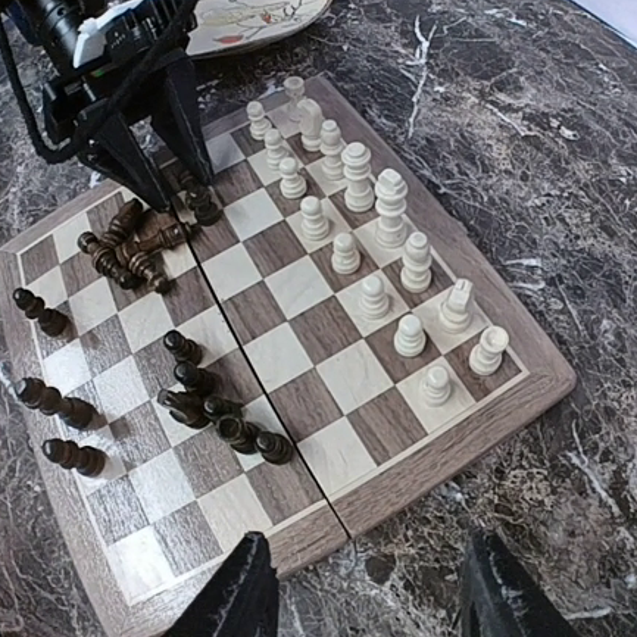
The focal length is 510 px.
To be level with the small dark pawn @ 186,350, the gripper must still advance 15.0cm.
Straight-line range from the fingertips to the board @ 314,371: 16.8cm.
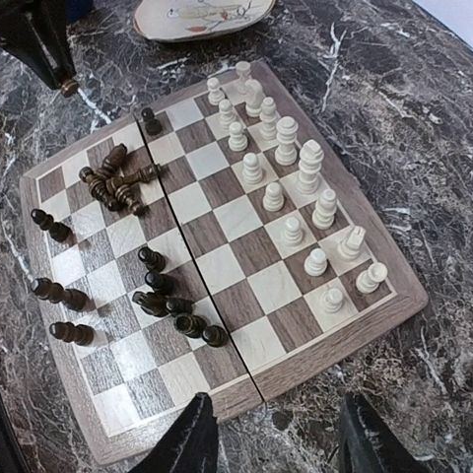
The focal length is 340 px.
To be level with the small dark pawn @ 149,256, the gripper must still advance 13.4cm.
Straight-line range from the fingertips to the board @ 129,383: 17.1cm.
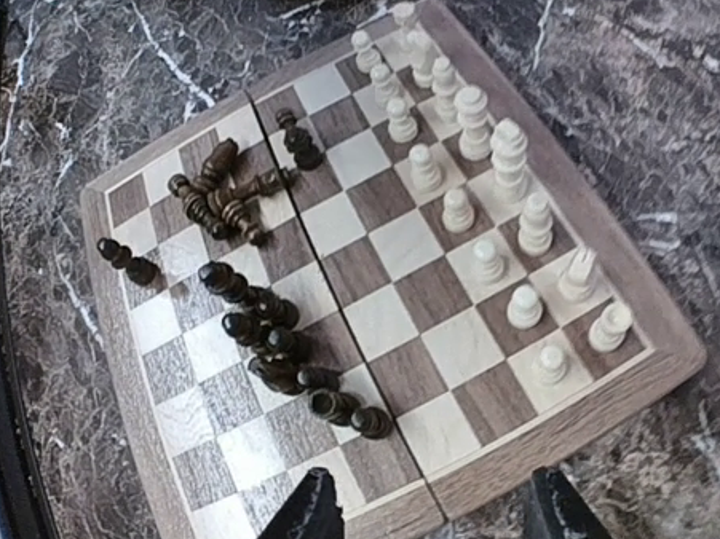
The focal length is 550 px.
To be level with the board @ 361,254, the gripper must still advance 18.2cm.
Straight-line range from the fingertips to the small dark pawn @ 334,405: 13.6cm.
